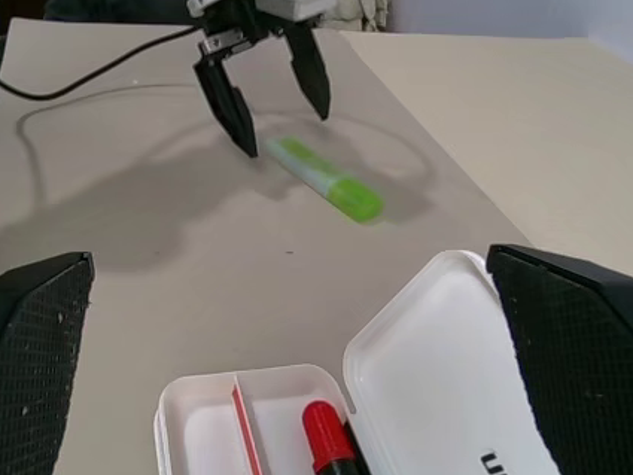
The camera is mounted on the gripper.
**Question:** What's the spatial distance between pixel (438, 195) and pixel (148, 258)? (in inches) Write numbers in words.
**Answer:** nine inches

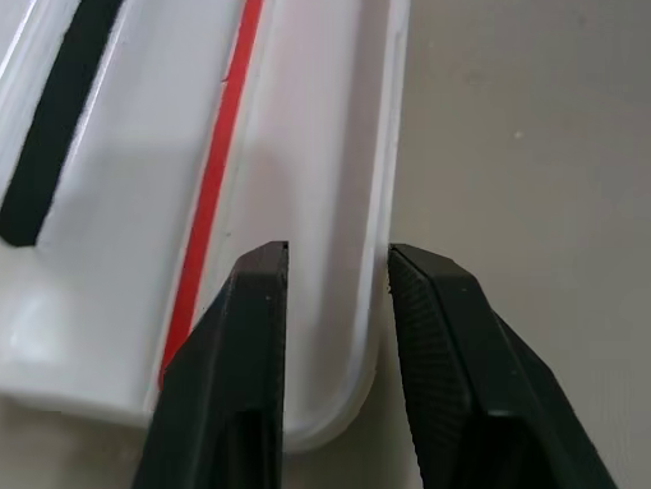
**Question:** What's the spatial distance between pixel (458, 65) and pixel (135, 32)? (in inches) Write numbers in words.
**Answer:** four inches

